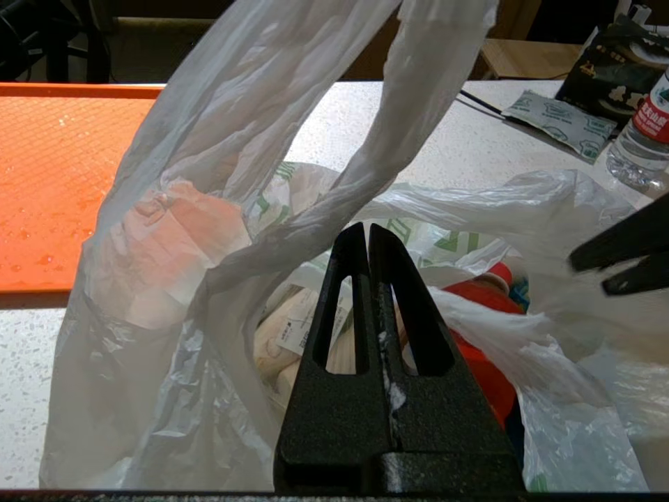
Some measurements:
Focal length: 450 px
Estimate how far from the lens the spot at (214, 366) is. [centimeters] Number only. 17.0
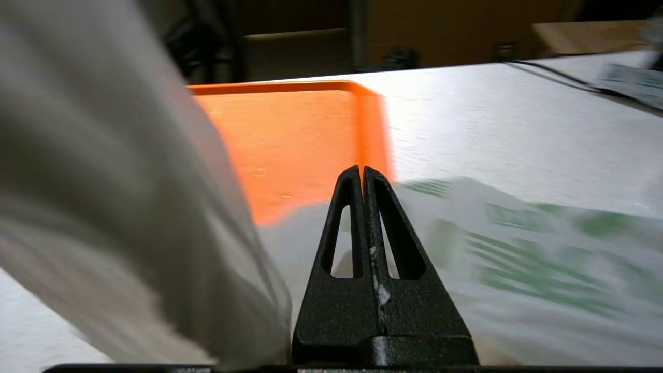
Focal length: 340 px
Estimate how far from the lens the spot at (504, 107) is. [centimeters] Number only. 47.4
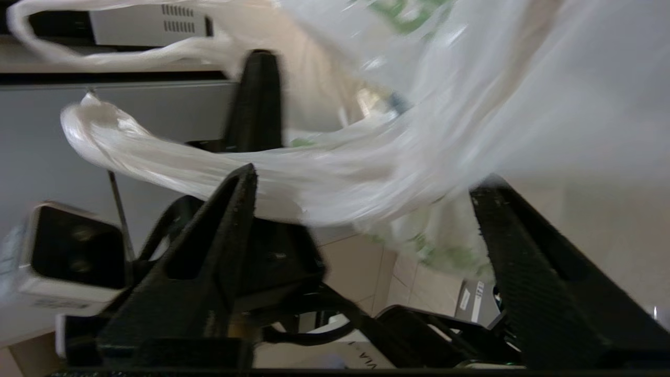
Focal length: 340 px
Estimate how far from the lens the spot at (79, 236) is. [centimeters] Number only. 16.5
